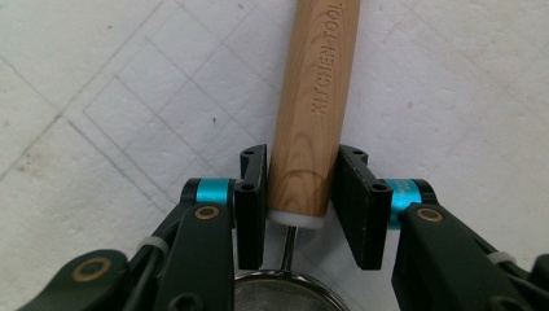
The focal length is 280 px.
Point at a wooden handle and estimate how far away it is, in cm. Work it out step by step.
Pixel: (319, 62)
Edges: (281, 101), (344, 111)
Apparent size = sqrt((344 - 281)^2 + (111 - 101)^2) = 64 px
True size ≈ 1.9 cm
Depth = focal length * true size / apparent size = 280 * 1.9 / 64 = 8.3 cm
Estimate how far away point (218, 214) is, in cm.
6.5
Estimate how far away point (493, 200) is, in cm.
10.6
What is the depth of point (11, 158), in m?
0.114
